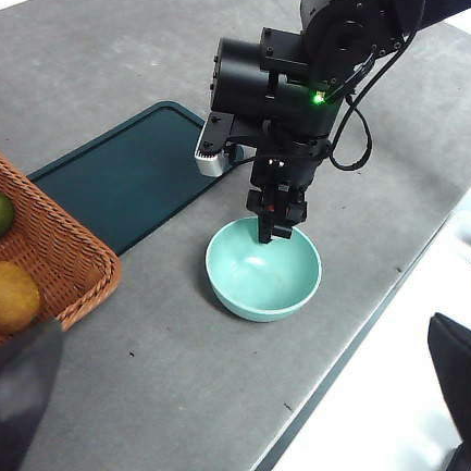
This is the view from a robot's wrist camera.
Would the wicker basket @ column 77, row 264 need to be nudged right or left to be horizontally centred in the image?
Answer:
right
fingertips short of the wicker basket @ column 77, row 264 after moving the gripper 20 cm forward?
Answer:
yes
Horizontally in the photo, is the path from the wicker basket @ column 77, row 264 to the bowl @ column 263, row 271 to the right or to the left?
Answer:
right
To narrow the gripper's gap from the golden oval fruit, is a move to the left or to the right needed?
Answer:
left
